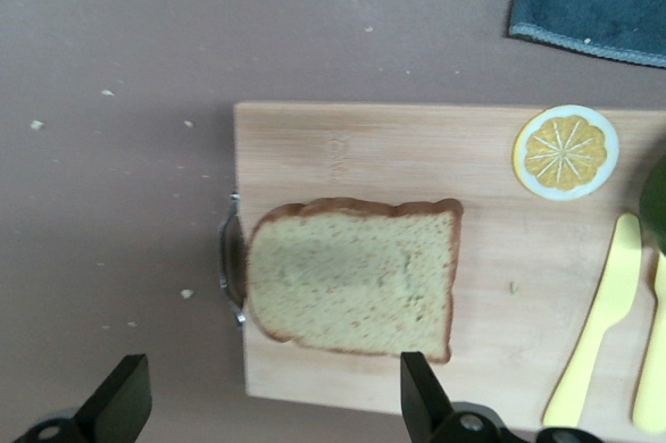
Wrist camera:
> Would a 16 centimeters advance of the TCP along its approach vector fall short of the cutting board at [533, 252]? Yes or no?
No.
> Teleop check — nudging the hand 6 centimeters forward, would it still be short of the yellow knife at [622, 272]? Yes or no?
Yes.
> how far up or down should you move the gripper, in its own frame, to line up on the cutting board (cm)?
Up 1.1 centimeters.
> Which side of the fingers is the yellow knife at [622, 272] on, and how far over (cm)?
Right 21.5 centimeters.
